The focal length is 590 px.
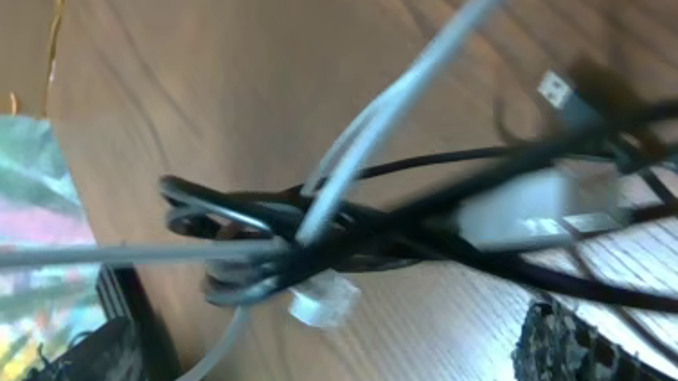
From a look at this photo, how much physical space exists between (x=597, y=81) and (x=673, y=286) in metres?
0.080

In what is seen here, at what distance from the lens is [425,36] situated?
293mm

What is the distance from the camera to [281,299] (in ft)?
1.320

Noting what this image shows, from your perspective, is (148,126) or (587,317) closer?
(587,317)

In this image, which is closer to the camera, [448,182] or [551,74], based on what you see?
[551,74]

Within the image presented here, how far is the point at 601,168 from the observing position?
0.742ft

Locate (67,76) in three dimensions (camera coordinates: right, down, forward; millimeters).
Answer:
(-365, -153, 759)

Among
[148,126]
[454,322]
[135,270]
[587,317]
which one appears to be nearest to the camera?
[587,317]

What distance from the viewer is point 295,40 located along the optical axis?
1.230ft

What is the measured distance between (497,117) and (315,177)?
12.2 cm

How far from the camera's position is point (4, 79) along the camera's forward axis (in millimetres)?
801

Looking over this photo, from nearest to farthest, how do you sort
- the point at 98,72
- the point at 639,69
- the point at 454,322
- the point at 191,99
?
the point at 639,69
the point at 454,322
the point at 191,99
the point at 98,72

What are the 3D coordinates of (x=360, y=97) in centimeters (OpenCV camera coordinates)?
(1.2, -5.3, 33.1)

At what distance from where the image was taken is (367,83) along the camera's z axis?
0.326 metres

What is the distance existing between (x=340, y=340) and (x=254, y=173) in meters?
0.135

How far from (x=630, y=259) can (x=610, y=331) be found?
0.030m

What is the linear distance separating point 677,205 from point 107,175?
58.9 cm

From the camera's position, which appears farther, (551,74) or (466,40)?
(466,40)

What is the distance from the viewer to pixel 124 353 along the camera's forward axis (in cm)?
8.8

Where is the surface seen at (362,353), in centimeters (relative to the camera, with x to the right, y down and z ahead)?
(1.3, 9.3, 34.3)

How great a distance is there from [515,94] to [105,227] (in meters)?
0.547

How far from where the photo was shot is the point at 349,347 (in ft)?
1.152

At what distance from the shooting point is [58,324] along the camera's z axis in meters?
1.207
